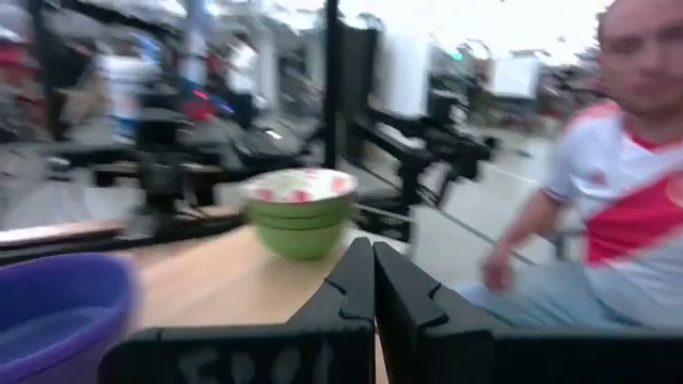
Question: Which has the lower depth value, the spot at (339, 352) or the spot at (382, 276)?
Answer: Of the spot at (382, 276) and the spot at (339, 352), the one nearer the lens is the spot at (339, 352).

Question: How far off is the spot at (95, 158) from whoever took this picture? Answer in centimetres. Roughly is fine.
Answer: As far as I can tell, the spot at (95, 158) is 53 cm from the camera.

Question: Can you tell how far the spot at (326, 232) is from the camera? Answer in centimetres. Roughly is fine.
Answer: As far as I can tell, the spot at (326, 232) is 42 cm from the camera.

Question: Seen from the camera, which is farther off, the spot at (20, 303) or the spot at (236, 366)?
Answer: Of the spot at (20, 303) and the spot at (236, 366), the camera is farther from the spot at (20, 303).

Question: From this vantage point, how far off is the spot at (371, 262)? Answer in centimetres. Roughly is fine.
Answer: The depth of the spot at (371, 262) is 9 cm.

